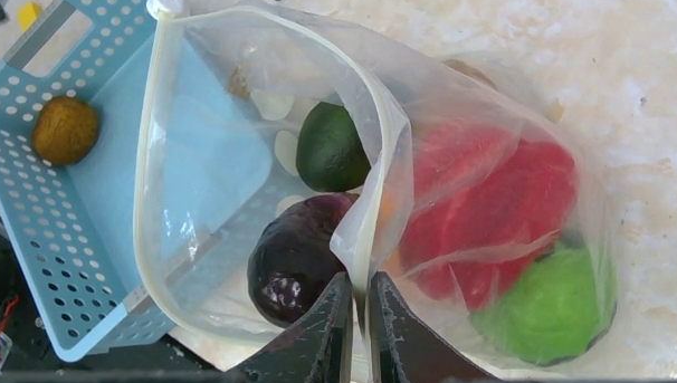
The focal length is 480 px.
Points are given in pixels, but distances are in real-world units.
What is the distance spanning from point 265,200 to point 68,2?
296mm

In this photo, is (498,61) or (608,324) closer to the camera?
(608,324)

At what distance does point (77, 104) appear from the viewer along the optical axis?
491 millimetres

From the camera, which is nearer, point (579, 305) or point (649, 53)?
point (579, 305)

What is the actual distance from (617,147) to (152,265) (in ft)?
0.940

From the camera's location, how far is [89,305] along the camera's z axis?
1.290ft

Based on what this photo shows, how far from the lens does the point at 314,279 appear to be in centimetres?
17.1

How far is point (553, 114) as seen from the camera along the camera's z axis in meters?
0.328

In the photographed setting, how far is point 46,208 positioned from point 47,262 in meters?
0.072

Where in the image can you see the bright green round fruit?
(549, 304)

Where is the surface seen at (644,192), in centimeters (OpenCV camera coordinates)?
(19.4, 0.0, 29.2)

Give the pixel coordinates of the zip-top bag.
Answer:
[270, 42]

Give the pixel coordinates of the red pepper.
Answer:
(505, 199)

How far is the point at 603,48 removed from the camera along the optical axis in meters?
0.326

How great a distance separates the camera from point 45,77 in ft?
1.596

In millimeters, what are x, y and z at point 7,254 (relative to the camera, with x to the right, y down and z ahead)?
(-327, 62, 497)

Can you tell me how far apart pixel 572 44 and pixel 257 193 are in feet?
0.798

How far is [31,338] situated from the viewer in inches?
18.21

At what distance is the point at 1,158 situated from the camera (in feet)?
1.488

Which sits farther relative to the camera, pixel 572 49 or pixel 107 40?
pixel 107 40
